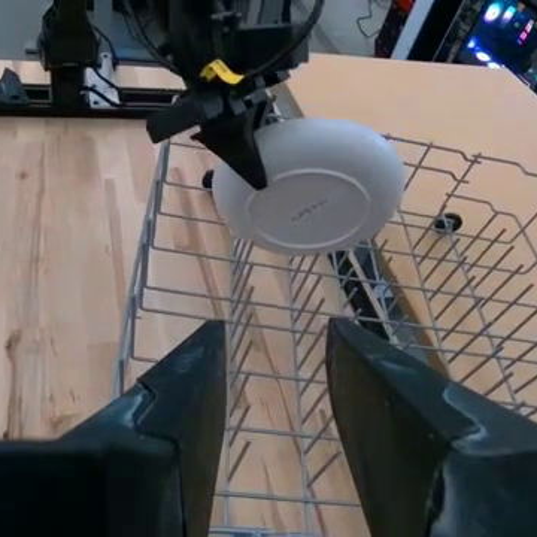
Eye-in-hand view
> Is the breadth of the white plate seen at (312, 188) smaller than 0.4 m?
Yes.
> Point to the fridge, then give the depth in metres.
Can't see any fridge.
